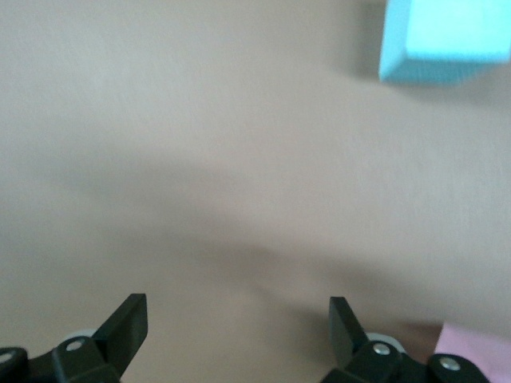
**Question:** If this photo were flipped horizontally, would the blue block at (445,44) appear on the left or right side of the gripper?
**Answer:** left

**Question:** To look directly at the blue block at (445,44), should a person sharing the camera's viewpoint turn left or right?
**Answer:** right

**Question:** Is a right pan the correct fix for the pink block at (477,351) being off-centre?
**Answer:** yes

